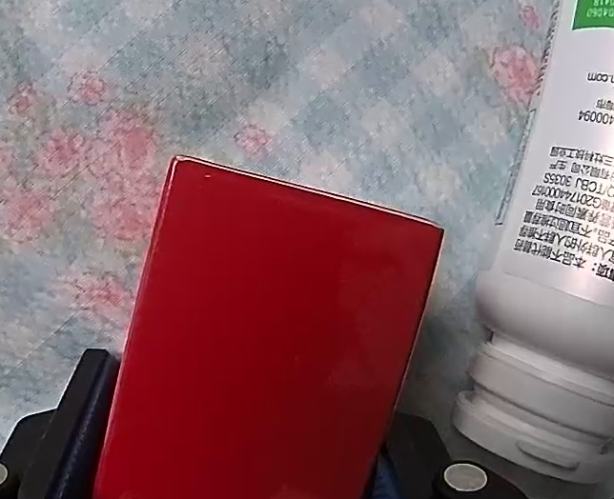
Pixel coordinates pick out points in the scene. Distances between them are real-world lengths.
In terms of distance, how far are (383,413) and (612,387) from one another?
0.05 meters

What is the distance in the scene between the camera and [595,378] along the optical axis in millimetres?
97

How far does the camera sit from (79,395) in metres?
0.09

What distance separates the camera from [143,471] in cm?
8.0

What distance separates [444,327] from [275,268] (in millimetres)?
62

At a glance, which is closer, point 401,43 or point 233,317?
point 233,317

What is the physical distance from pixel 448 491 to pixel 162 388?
0.04 m

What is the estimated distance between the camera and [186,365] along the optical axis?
80 millimetres

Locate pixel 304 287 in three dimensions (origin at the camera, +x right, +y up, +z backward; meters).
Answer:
(0.000, -0.005, -0.081)

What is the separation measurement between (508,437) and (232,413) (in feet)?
0.18

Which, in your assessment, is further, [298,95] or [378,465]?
[298,95]

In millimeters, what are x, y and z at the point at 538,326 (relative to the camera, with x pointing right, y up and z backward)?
(42, -14, -100)

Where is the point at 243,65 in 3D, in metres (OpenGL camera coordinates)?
(-0.013, 0.039, -0.120)

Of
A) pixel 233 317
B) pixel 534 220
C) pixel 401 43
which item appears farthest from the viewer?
pixel 401 43

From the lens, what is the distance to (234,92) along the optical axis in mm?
120

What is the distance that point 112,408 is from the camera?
7.9 cm

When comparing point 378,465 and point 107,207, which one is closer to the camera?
point 378,465

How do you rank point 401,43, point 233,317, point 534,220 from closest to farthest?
1. point 233,317
2. point 534,220
3. point 401,43

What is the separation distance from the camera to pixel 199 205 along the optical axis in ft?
0.26

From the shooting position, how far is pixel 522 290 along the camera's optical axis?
0.339ft

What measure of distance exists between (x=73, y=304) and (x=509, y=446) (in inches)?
3.62

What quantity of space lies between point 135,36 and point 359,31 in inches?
1.93

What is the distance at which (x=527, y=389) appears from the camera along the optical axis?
10.2cm
